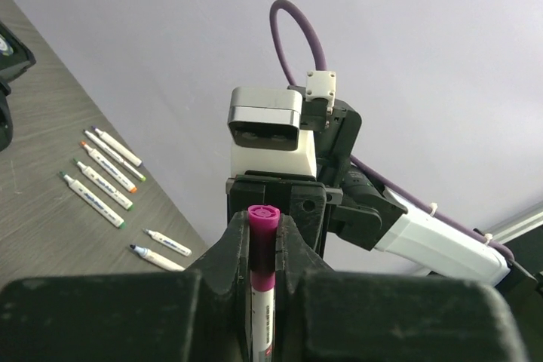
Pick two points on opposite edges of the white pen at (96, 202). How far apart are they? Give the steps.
Actual span ≈ 10.9 cm
Edges: (60, 172), (123, 226)
Apparent span = √((123 - 60)² + (226 - 172)²) = 83 px
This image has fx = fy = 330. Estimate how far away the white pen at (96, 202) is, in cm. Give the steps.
Distance = focal length × actual span / apparent span = 330 × 10.9 / 83 = 43.3 cm
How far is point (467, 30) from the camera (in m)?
0.59
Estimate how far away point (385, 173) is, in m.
0.66
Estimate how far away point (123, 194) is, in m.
0.53
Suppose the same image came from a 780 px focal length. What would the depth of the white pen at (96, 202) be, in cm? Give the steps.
Distance = focal length × actual span / apparent span = 780 × 10.9 / 83 = 102.4 cm
